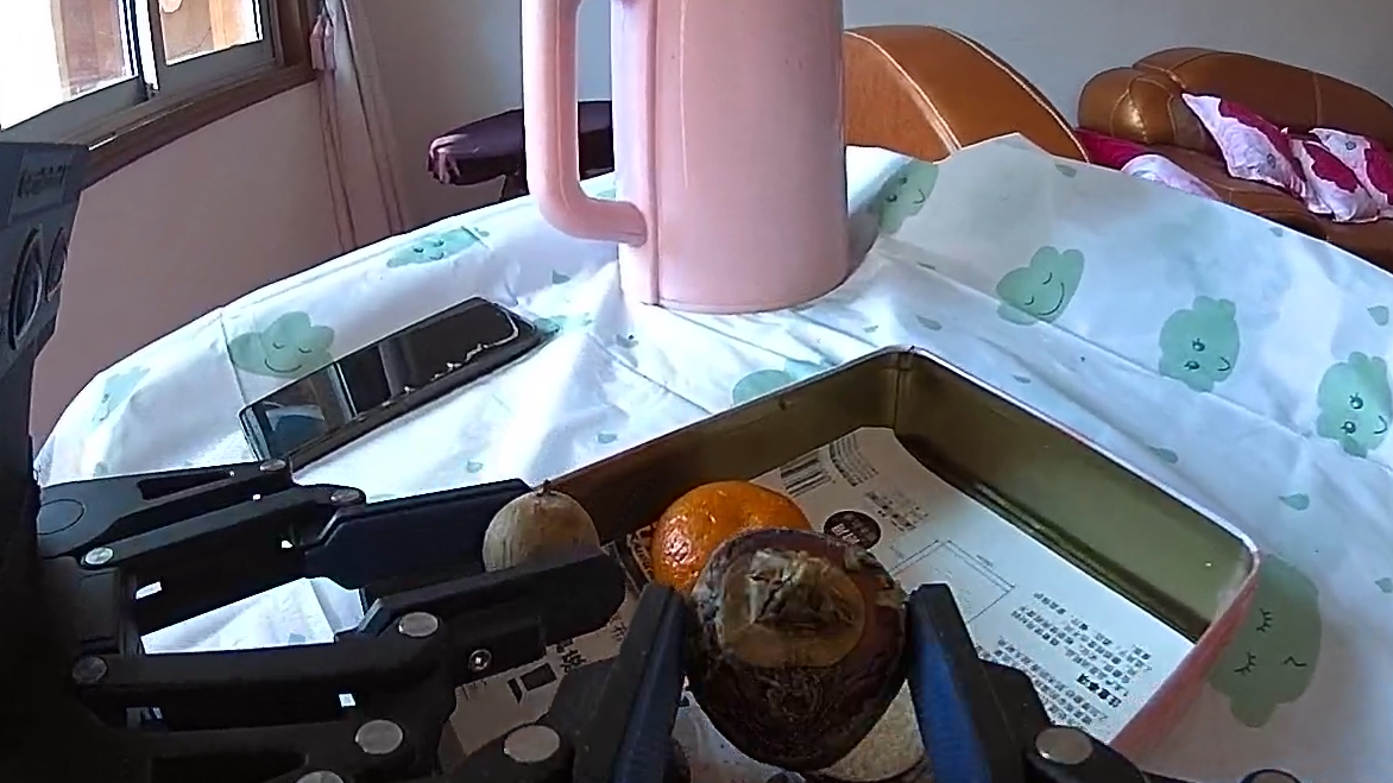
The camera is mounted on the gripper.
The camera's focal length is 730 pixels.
A robot reported the mottled fruit at (796, 630) as the more distant object compared with the pink kettle. Was that report accurate?

no

Which would leave less of the scene visible when the robot holds it up to its camera, the mottled fruit at (796, 630) or the pink kettle?

the pink kettle

Shooting from very close at one fixed distance, which of the pink kettle or the mottled fruit at (796, 630) would need fewer photos stitched together to cover all of it?

the mottled fruit

If a waterline drawn on the image rose steadily from its bottom edge, which of the pink kettle or the mottled fruit at (796, 630) would it reach first?

the mottled fruit

